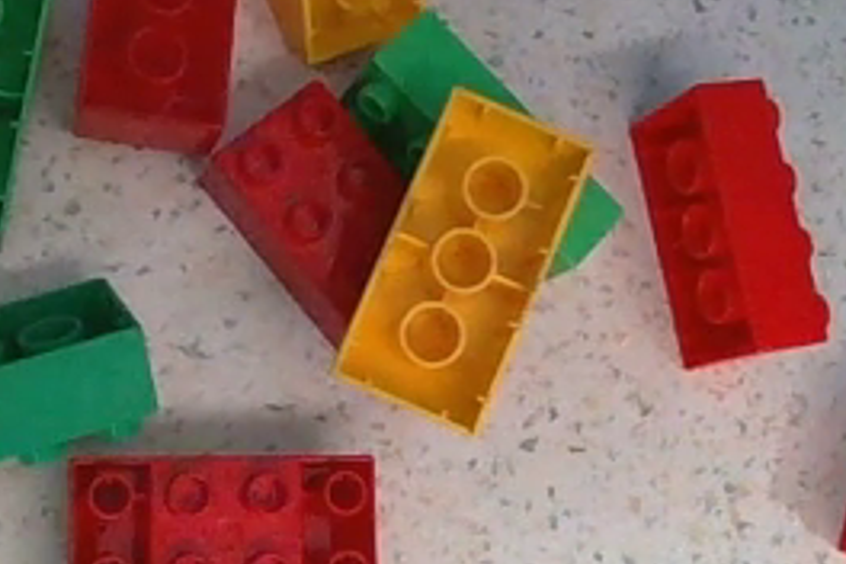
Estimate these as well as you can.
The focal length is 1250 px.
1. If the image is revealed gradually from the bottom up, which of the yellow brick at (495, 190) or the long green lego at (30, 376) appears last?
1: the yellow brick
2: the long green lego
1
2. Going sideways from the right border of the picture to the yellow brick at (495, 190), would the path cross the long green lego at (30, 376)'s horizontal position?
1: no
2: yes
1
3. If you slide a sheet of paper down over the printed photo from its top edge, which of the long green lego at (30, 376) or the yellow brick at (495, 190) gets hidden first?
1: the yellow brick
2: the long green lego
1
4. To guard the long green lego at (30, 376) against a sideways collision with the yellow brick at (495, 190), on which side of the long green lego at (30, 376) should a bumper go, left or right?
1: right
2: left
1
